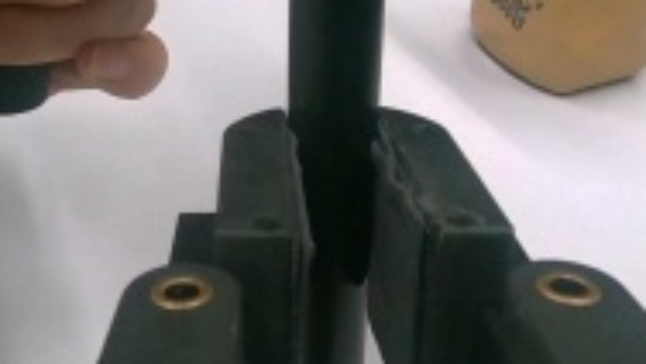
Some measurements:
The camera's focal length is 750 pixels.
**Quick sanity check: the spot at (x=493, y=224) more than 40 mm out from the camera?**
yes

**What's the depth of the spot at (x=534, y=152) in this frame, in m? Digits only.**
0.300

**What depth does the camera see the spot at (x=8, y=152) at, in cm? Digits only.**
28.3

